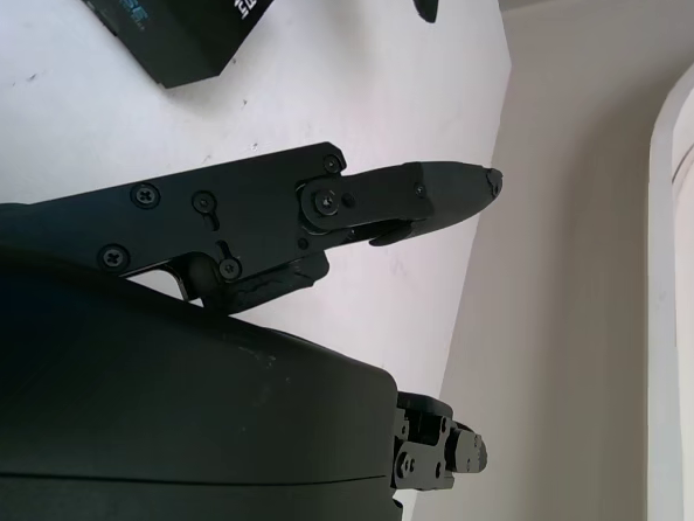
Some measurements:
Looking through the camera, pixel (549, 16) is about 1.03 metres away.
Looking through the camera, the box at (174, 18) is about 0.22 metres away.
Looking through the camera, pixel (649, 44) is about 0.90 metres away.
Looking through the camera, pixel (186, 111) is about 0.28 metres away.
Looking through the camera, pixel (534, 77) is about 0.98 metres away.
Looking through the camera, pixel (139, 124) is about 0.25 metres away.
